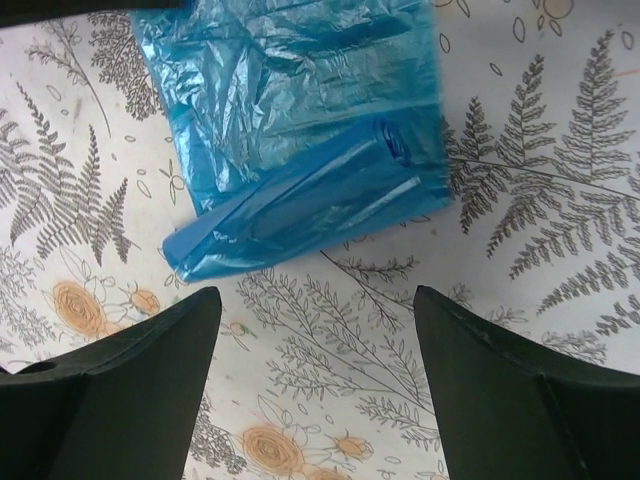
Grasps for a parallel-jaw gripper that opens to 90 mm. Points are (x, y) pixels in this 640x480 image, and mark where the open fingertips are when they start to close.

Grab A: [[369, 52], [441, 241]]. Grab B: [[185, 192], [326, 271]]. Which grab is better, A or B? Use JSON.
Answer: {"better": "B", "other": "slips"}

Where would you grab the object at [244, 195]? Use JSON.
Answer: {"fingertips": [[248, 142], [339, 269]]}

